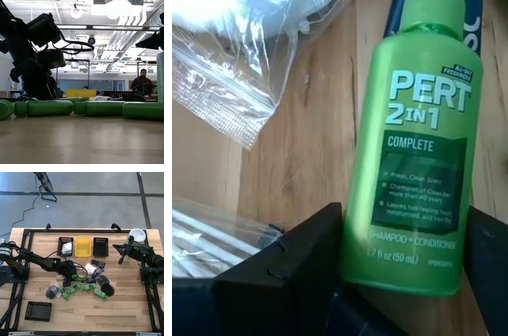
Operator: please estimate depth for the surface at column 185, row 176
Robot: That's 103 mm.
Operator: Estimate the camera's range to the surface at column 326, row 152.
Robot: Roughly 107 mm.
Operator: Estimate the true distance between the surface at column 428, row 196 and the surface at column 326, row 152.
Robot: About 40 mm.
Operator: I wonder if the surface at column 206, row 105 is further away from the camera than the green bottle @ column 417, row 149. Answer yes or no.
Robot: Yes
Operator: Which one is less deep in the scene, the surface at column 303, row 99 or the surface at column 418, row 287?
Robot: Pretty sure it's the surface at column 418, row 287.
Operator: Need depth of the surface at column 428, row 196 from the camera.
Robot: It's about 82 mm away.
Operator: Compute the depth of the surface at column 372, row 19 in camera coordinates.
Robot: The camera is 123 mm from the surface at column 372, row 19.
